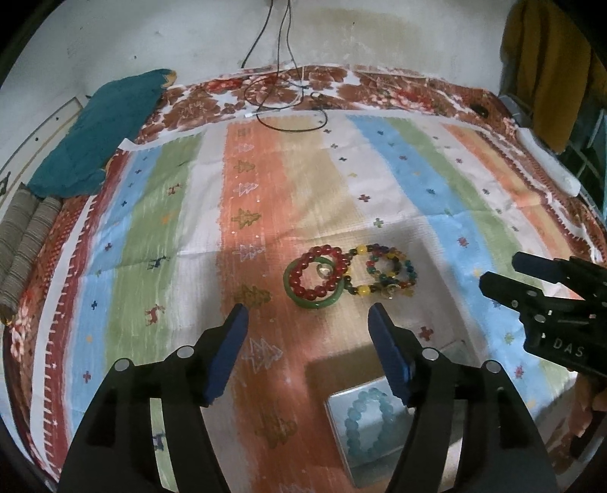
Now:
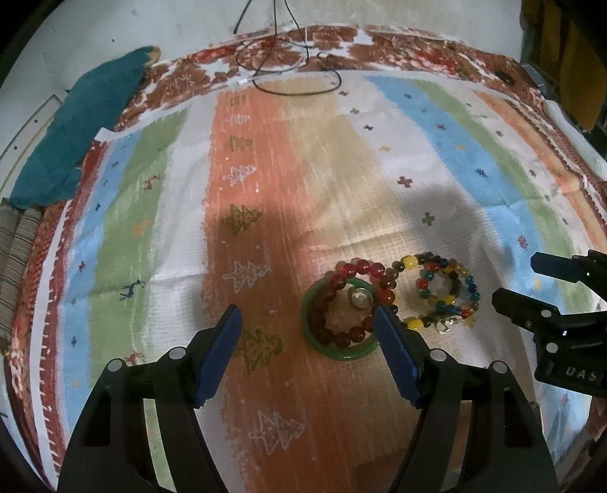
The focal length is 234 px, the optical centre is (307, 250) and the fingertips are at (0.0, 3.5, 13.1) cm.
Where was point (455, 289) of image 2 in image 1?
[396, 269]
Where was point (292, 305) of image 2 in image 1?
[278, 272]
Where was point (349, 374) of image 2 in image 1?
[316, 318]
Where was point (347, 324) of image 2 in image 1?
[315, 285]
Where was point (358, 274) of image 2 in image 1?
[323, 254]
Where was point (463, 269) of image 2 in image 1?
[401, 255]
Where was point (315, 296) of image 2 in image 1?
[294, 268]
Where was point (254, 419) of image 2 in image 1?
[246, 344]
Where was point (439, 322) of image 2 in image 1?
[383, 289]
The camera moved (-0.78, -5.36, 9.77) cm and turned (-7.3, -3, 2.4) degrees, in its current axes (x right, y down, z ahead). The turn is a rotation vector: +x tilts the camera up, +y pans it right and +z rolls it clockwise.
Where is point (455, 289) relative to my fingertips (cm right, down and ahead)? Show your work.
Match in image 1: (396, 269)
Lens distortion: too large to triangulate
Depth by eye ≈ 18.5 cm
Right of the camera ≈ 13.8 cm
Down from the camera ≈ 3.7 cm
From the fingertips = (right, down, depth) - fingertips = (13.8, 3.7, 18.5) - (0.0, 3.5, 13.1) = (13.8, 0.2, 5.4) cm
Between the fingers? no
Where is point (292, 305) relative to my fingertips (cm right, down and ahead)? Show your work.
Match in image 1: (278, 272)
Lens distortion: small
With the camera's turn undone = (278, 272) rotated by (7.3, 3, -2.4) degrees = (291, 243)
Disparity in y = 243 - 305 = -62 px
Pixels from centre = 243 - 250 = -7 px
Depth = (focal length × move down - pixels from centre × move ahead) / disparity = (234 × (-5.36) - (-7) × 9.77) / (-62) = (-1254.24 - (-68.39)) / (-62) = -1185.85 / (-62) = 19.1 cm
Right of the camera = (x - centre x) × depth / focal length = (292 - 307) × 19.1 / 234 = -1.2 cm
Down from the camera = (y - centre y) × depth / focal length = (305 - 250) × 19.1 / 234 = 4.5 cm
From the fingertips = (right, down, depth) - fingertips = (-1.2, 4.5, 19.1) - (0.0, 3.5, 13.1) = (-1.2, 1.0, 6.0) cm
Between the fingers? no
